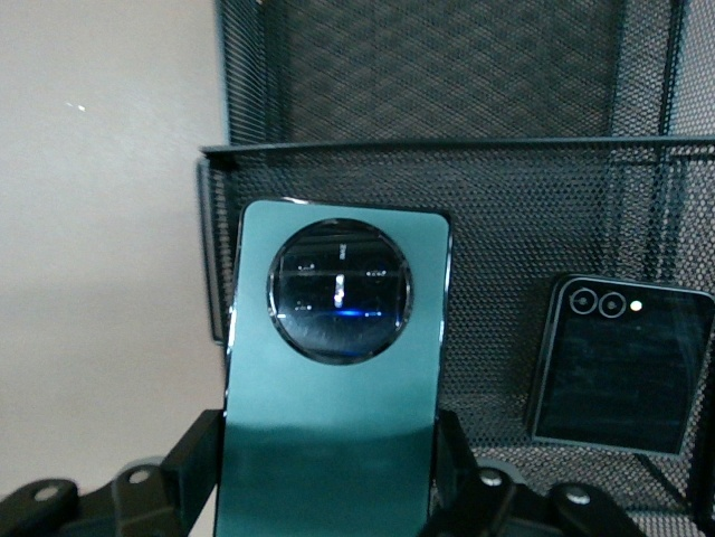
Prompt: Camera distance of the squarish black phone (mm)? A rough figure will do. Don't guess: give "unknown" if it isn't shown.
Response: 201mm

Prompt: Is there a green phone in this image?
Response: yep

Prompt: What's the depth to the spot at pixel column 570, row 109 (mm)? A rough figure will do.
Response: 312mm

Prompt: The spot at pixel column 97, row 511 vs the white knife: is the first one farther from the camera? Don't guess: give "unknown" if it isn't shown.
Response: unknown

